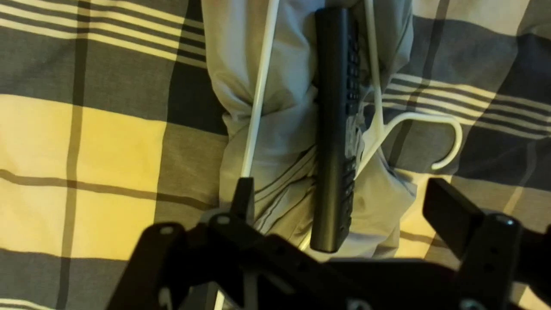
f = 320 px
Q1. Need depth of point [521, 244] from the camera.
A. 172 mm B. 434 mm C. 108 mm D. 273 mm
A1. C

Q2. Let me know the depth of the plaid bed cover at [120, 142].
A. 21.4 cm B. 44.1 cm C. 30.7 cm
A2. C

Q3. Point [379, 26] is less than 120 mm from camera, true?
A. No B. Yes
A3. A

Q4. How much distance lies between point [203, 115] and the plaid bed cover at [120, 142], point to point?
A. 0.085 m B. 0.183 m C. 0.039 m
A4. A

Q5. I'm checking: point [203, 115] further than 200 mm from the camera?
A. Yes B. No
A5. A

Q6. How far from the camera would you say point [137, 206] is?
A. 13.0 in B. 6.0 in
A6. A

